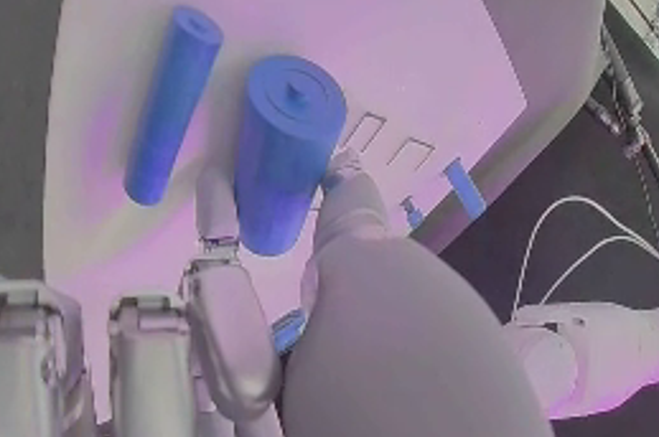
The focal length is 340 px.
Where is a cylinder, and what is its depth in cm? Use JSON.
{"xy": [192, 41], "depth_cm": 7.1}
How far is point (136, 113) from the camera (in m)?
0.093
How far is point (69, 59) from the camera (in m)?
0.069
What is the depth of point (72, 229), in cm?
11.1
